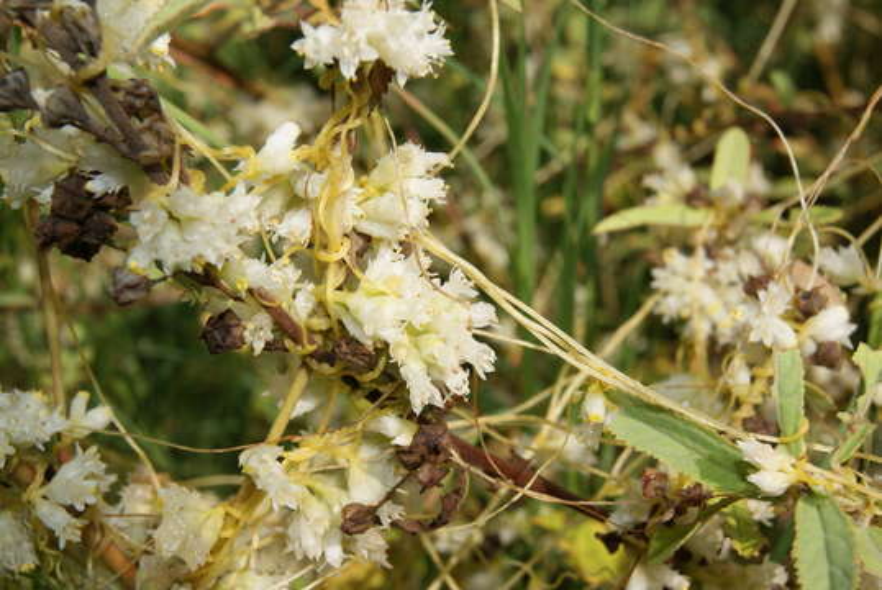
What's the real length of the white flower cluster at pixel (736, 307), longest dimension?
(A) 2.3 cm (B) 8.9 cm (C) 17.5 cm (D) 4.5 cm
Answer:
A
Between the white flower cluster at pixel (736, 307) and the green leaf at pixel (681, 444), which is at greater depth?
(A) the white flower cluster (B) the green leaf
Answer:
A
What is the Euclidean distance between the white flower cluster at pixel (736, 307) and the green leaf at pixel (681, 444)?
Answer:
2.7 cm
